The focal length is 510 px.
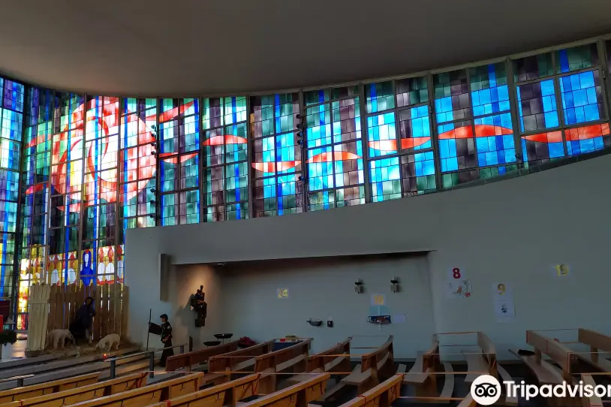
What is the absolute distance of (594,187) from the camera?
26.0 feet

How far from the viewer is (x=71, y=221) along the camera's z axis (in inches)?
625

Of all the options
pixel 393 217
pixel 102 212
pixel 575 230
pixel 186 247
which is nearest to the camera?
pixel 575 230

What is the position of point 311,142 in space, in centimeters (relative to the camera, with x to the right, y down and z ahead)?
(14, -156, 1287)

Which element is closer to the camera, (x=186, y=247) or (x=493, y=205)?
(x=493, y=205)

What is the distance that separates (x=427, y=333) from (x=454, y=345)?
4.03 feet

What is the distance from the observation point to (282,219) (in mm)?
10766

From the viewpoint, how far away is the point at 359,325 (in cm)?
1046

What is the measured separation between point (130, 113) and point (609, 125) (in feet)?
41.6

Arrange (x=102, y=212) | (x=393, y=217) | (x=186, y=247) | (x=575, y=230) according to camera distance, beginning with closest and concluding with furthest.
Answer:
(x=575, y=230) < (x=393, y=217) < (x=186, y=247) < (x=102, y=212)

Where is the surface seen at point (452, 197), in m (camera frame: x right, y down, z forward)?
(2.63, -0.10, 9.07)

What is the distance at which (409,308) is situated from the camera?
10.0 metres

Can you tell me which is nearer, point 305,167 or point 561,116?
point 561,116

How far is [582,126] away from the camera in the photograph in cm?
1030

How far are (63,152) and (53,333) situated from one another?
28.1 feet

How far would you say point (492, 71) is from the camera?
11.4 metres

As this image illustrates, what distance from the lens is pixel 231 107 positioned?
14.0 meters

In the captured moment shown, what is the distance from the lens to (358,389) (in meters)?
6.57

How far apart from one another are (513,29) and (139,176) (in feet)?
34.6

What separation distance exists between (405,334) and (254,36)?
6.95 metres

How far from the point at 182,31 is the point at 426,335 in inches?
315

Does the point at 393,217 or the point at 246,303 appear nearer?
the point at 393,217

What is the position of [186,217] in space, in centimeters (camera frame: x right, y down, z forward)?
(-326, 38, 1386)
